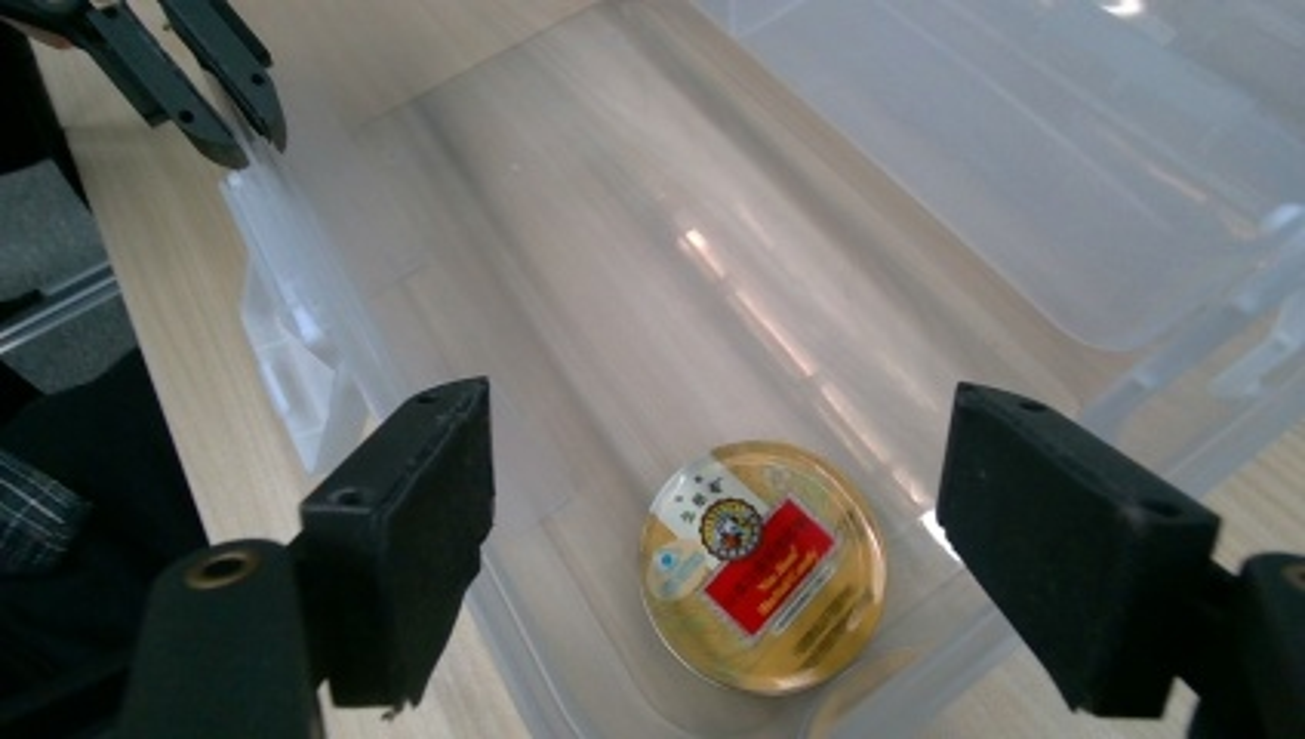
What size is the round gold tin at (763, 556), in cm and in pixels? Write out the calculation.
Actual size ≈ 6.9 cm
Opposite edges: (763, 441), (763, 691)
Apparent size = 691 − 441 = 250 px
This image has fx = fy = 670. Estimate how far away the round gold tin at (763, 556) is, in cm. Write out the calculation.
Distance = focal length × actual size ÷ apparent size = 670 × 6.9 ÷ 250 = 18.5 cm
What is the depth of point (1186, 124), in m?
0.274
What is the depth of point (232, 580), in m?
0.061
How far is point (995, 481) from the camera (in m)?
0.086
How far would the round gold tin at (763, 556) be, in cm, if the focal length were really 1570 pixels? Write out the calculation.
Distance = focal length × actual size ÷ apparent size = 1570 × 6.9 ÷ 250 = 43.3 cm
